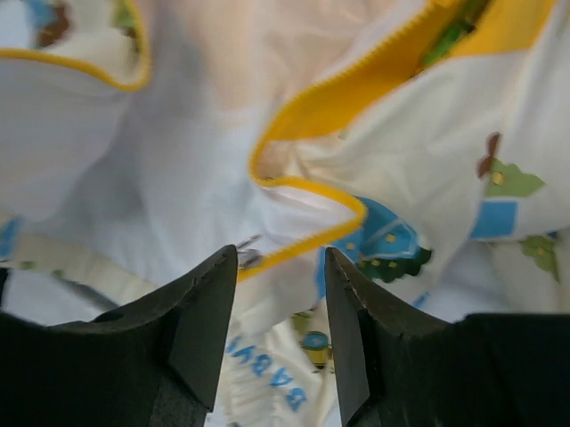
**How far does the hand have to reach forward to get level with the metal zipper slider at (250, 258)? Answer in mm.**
12 millimetres

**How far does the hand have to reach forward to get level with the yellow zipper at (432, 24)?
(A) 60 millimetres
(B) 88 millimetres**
B

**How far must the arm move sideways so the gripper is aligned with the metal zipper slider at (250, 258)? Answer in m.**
0.015 metres left

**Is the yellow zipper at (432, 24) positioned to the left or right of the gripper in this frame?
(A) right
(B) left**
A

